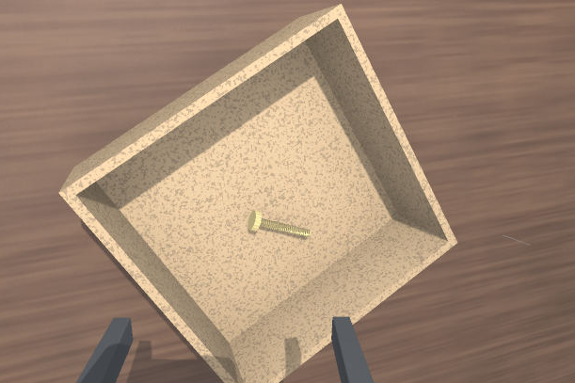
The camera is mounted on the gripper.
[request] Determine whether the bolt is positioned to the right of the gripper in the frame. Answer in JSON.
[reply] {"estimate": true}
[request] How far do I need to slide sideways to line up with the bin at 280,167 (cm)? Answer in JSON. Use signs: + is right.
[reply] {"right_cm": 2.1}
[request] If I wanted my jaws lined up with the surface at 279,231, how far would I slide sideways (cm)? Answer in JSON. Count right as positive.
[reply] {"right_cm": 2.1}
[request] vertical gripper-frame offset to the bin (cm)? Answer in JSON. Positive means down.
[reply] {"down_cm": -1.7}
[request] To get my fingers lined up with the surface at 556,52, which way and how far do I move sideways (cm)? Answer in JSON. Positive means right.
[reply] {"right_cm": 21.5}
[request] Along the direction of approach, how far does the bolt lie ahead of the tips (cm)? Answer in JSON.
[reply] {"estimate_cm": 11.5}
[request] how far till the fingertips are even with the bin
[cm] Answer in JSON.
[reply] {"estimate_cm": 12.6}
